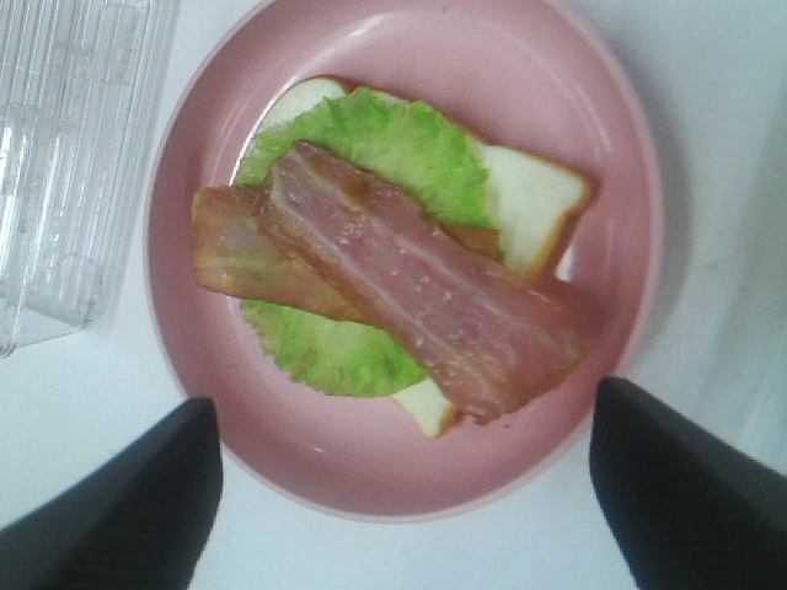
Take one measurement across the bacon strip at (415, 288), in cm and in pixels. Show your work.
Physical size ≈ 13.1 cm
Edges: (266, 183), (552, 385)
Apparent size = √((552 - 266)² + (385 - 183)²) = 350 px
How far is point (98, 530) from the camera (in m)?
0.075
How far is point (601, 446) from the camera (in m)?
0.113
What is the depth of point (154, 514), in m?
0.091
